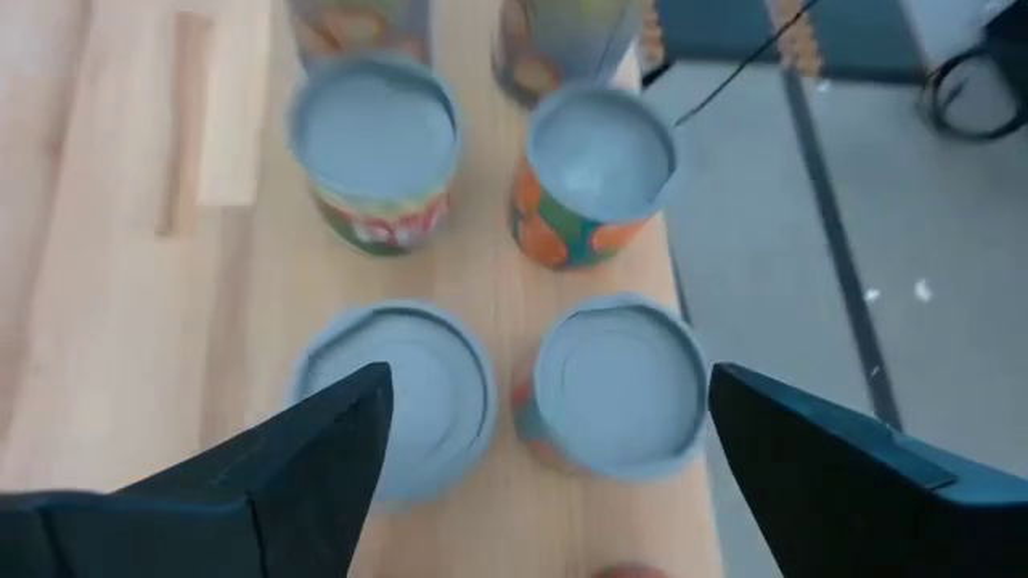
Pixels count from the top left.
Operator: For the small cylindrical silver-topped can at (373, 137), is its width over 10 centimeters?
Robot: no
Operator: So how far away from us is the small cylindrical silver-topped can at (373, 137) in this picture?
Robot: around 0.192 meters
